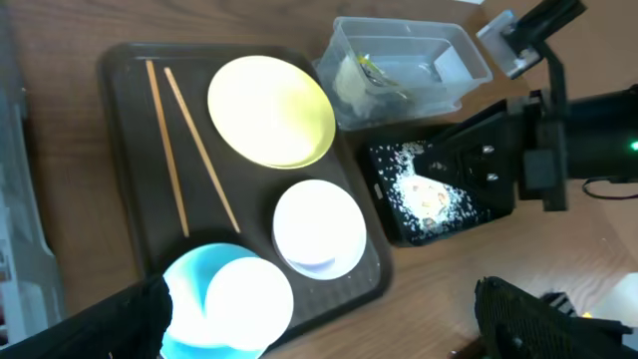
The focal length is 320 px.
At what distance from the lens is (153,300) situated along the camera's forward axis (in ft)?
0.28

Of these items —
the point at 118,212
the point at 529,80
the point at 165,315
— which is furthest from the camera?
the point at 529,80

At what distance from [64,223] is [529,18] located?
427 mm

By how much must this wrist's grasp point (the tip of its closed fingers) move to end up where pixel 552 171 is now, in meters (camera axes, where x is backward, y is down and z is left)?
(-0.102, -0.039, -0.143)

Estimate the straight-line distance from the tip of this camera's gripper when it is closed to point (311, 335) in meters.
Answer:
0.32

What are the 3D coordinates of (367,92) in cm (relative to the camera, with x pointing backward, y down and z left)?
(-45.0, -12.2, -6.4)

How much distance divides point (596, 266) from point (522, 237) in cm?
22.2

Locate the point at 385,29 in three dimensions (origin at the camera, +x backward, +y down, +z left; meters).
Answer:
(-0.537, -0.251, -0.106)

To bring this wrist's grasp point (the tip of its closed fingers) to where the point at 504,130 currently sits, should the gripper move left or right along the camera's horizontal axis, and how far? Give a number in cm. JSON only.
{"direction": "right", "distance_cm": 12.4}

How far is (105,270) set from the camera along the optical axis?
318mm

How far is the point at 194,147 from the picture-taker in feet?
1.32

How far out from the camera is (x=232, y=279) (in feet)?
0.92

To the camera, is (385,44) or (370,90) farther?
(385,44)

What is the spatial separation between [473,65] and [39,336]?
0.70 m

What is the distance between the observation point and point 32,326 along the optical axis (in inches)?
8.97

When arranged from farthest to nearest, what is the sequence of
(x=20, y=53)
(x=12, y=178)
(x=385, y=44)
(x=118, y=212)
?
(x=385, y=44), (x=20, y=53), (x=118, y=212), (x=12, y=178)

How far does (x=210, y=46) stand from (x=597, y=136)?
0.46 m

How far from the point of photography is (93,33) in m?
0.41

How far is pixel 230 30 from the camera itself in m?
0.51

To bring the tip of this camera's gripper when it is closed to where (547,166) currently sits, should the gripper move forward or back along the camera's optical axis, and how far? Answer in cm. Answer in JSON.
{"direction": "forward", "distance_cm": 10.3}

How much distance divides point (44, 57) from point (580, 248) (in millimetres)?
968

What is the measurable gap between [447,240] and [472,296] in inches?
3.63

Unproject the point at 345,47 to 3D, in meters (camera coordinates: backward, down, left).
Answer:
(-0.459, -0.189, -0.034)

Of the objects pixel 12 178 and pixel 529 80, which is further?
pixel 529 80

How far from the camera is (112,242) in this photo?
329 mm

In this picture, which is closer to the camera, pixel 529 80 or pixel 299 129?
pixel 299 129

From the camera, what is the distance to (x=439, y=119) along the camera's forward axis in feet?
2.13
